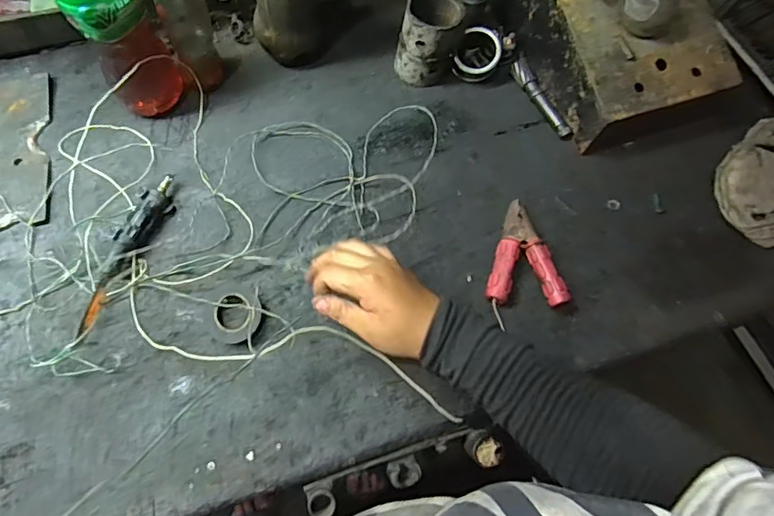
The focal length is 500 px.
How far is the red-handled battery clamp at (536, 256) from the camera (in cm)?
54.6
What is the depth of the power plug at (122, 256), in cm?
53.6
